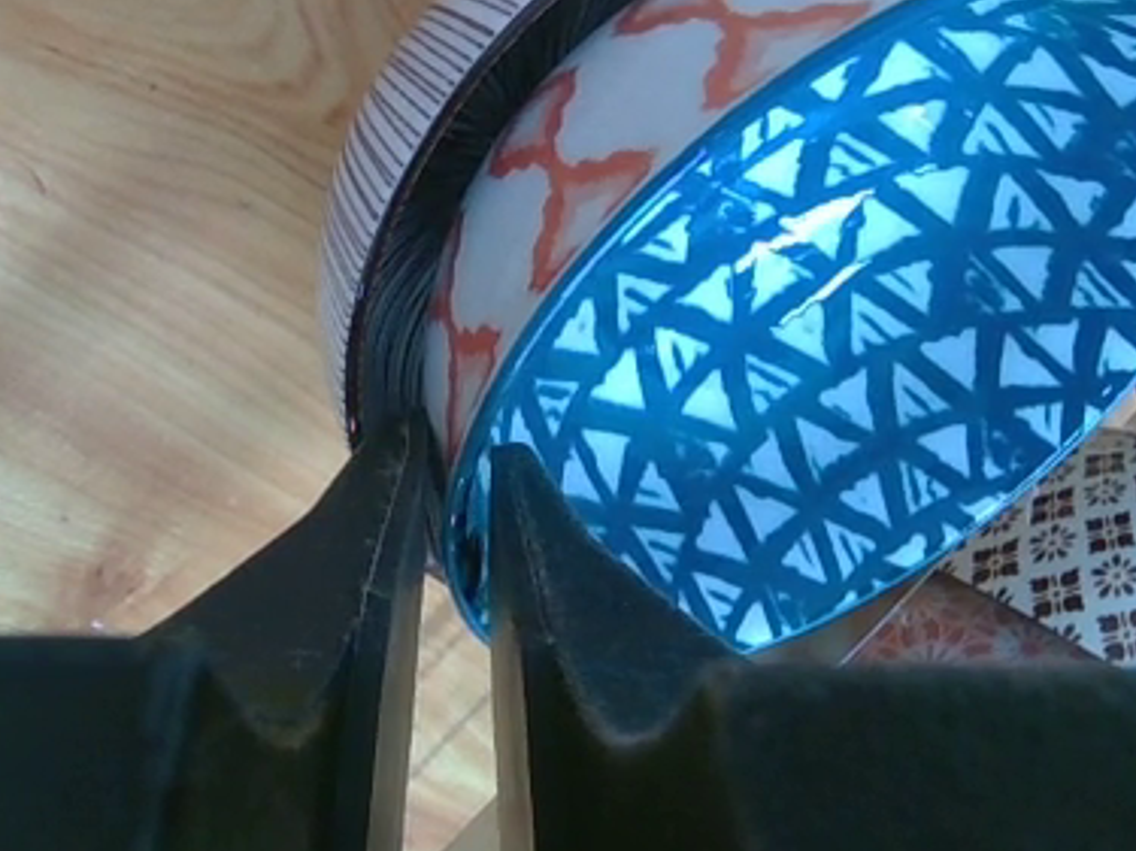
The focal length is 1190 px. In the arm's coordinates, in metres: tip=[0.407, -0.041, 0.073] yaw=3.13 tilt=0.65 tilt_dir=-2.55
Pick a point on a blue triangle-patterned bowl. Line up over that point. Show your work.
Blue triangle-patterned bowl: at (861, 313)
Spot straight below the gripper: (266, 258)
Gap right in the picture ≈ 0.080 m
Gap up in the picture ≈ -0.005 m
Picture right, in the arm's axes = (cos(yaw), sin(yaw)) = (cos(3.13), sin(3.13)) = (-1.000, 0.012)
Picture up, in the arm's axes = (-sin(yaw), cos(yaw)) = (-0.012, -1.000)
Move = gap right * picture right + gap up * picture up = 0.080 * (-1.000, 0.012) + (-0.005) * (-0.012, -1.000) = (-0.080, 0.006) m
New position = tip + move = (0.407, -0.041) + (-0.080, 0.006) = (0.327, -0.035) m
Distance to move = sqrt((-0.080)^2 + 0.006^2) = 0.080 m
Lined up before the move (within 0.02 m)? 0.080 >= 0.02, so no
